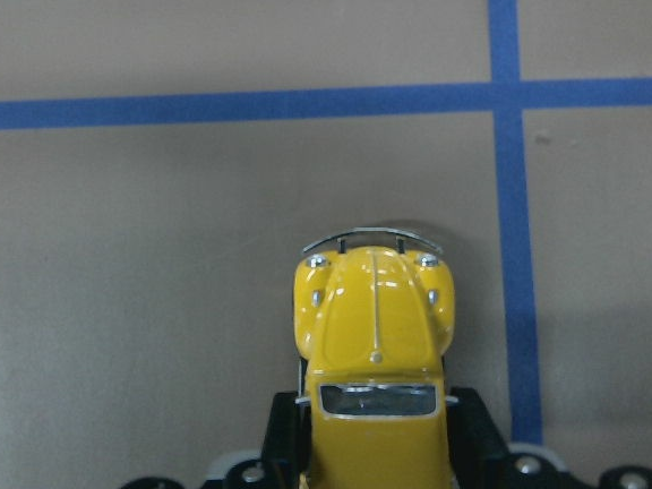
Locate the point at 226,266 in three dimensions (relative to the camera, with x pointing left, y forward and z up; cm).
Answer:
(3.4, 18.2, -0.8)

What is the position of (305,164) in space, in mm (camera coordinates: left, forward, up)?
(7, 183, 28)

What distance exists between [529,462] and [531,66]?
134mm

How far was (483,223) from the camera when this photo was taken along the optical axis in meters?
0.180

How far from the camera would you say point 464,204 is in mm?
181

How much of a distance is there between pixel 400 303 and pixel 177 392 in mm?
85

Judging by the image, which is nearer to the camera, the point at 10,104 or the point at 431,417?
the point at 431,417

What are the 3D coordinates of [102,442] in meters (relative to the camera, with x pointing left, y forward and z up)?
(0.075, 0.179, -0.067)

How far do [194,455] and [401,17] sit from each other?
0.551 ft

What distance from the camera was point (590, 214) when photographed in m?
0.180

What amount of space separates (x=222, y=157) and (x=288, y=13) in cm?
5.7

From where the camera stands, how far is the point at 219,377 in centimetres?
17.9

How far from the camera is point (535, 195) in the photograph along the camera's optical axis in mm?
180

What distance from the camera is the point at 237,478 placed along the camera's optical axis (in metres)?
0.111

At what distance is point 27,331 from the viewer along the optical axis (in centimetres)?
18.2

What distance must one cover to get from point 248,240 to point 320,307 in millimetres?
44

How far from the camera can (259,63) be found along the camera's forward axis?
0.611 ft

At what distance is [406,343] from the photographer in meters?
0.143

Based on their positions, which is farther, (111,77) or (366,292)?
(111,77)

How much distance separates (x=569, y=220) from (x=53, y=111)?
0.185 meters

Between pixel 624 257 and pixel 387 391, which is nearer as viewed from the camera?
pixel 387 391
